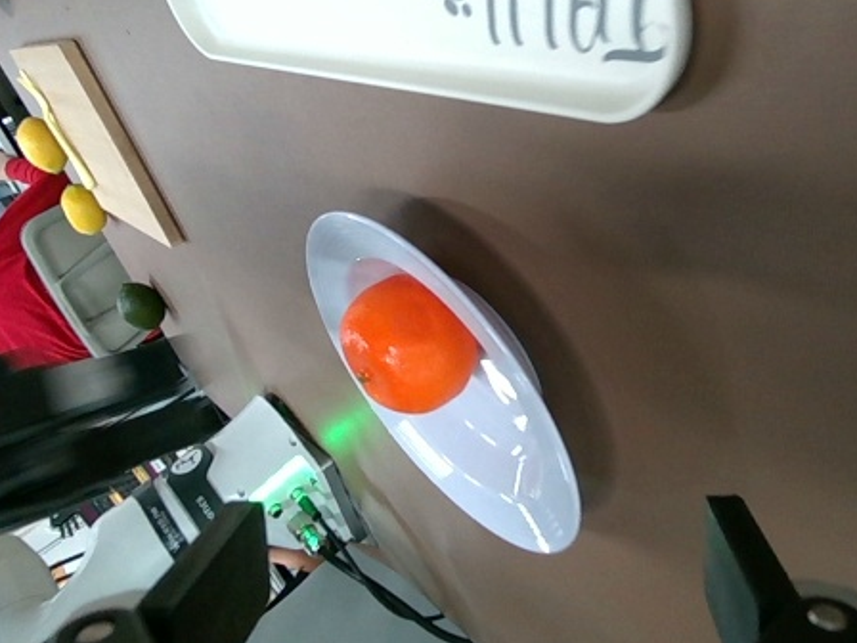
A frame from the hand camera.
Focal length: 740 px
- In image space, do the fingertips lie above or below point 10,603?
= above
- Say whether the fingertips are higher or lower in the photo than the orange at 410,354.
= lower
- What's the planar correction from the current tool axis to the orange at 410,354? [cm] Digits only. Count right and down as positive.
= [-5, 2]
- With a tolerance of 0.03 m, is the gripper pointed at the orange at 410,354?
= no
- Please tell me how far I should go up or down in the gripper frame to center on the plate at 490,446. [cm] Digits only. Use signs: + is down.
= 9
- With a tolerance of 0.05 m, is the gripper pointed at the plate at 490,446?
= no
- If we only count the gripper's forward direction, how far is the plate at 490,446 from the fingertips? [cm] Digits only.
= 26
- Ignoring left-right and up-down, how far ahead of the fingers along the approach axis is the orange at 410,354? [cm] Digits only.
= 20
